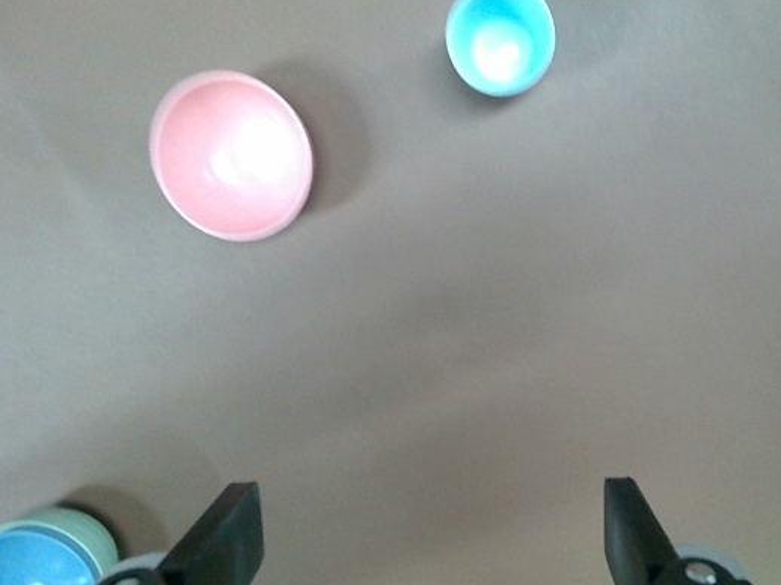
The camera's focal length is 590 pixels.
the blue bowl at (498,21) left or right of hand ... Right
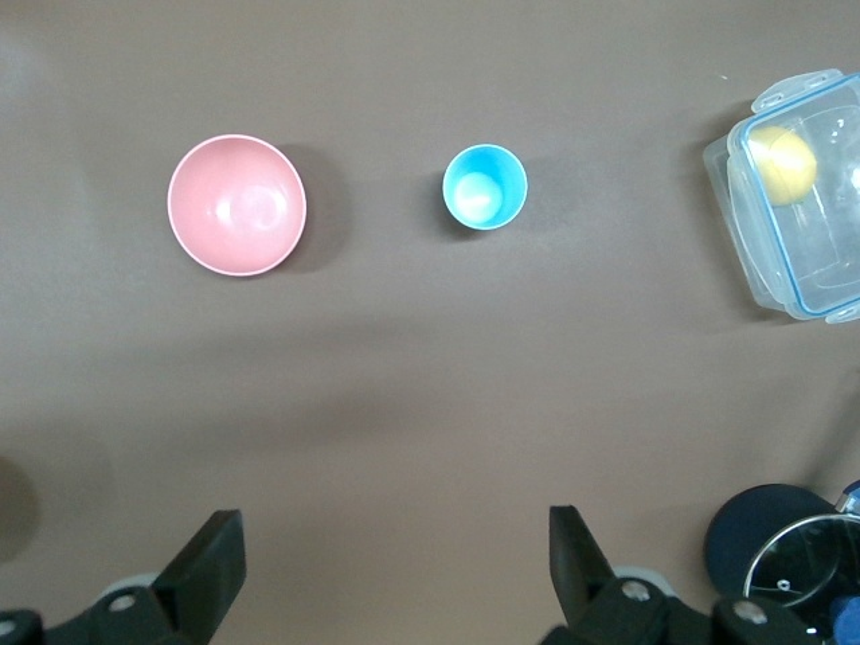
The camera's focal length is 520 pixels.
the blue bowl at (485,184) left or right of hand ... Right
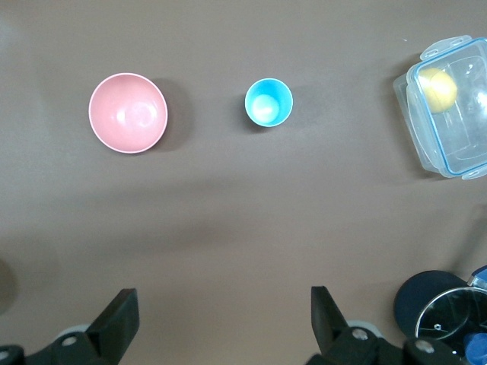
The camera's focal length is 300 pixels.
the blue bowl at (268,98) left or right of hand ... Right
